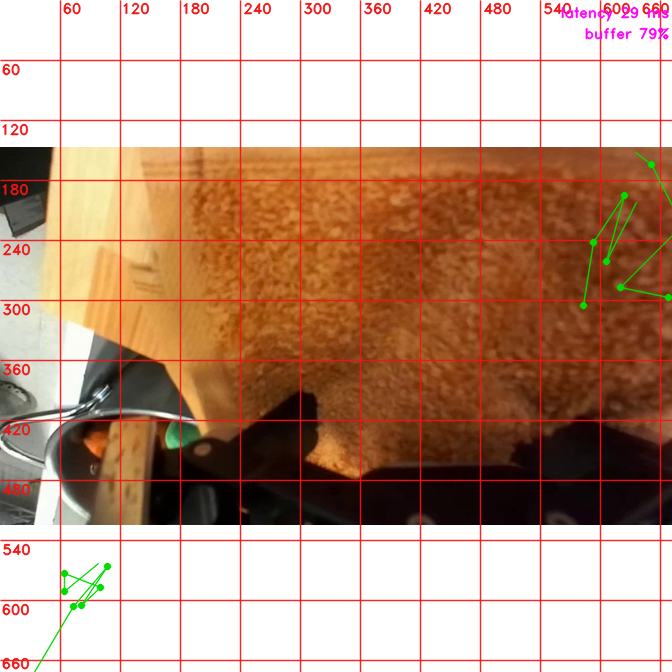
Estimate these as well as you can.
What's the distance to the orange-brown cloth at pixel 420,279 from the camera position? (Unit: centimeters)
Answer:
Its depth is about 11 centimetres.
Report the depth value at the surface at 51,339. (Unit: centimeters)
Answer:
94 centimetres, roughly.
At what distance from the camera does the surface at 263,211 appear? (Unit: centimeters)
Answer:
11 centimetres or so.
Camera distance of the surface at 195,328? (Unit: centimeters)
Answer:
The surface at 195,328 sits about 13 centimetres away.
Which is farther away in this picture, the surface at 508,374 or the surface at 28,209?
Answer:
I think the surface at 28,209.
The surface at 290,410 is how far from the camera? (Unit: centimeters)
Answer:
Its depth is about 12 centimetres.
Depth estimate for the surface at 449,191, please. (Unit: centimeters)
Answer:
The surface at 449,191 sits about 10 centimetres away.
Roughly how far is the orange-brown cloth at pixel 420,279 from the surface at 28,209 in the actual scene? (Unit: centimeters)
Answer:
Estimated: 65 centimetres.
